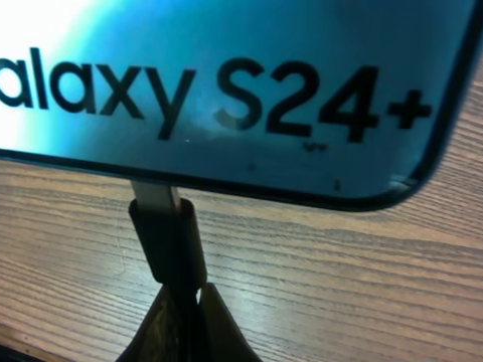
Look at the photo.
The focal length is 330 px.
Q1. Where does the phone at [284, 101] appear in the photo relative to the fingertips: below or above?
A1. above

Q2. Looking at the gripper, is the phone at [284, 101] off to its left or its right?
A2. right

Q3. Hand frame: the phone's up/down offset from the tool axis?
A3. up 63 millimetres

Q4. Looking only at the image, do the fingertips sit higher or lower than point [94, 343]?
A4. higher

